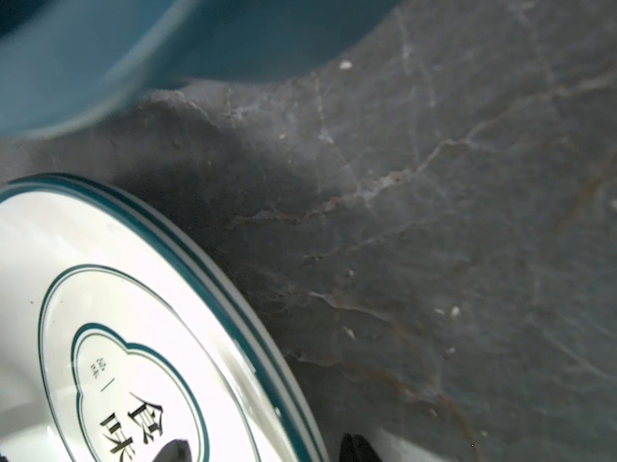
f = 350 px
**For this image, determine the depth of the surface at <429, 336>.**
Roughly 3.7 inches from the viewpoint.

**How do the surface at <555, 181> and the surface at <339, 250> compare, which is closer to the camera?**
The surface at <555, 181>, it seems.

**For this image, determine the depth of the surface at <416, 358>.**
About 3.8 inches.

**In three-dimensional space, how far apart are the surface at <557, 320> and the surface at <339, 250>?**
It comes to 2.0 inches.

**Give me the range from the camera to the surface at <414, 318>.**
Somewhere near 3.7 inches.

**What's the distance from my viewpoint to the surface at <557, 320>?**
The camera is 3.3 inches from the surface at <557, 320>.

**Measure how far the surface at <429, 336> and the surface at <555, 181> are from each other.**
Around 1.7 inches, point to point.

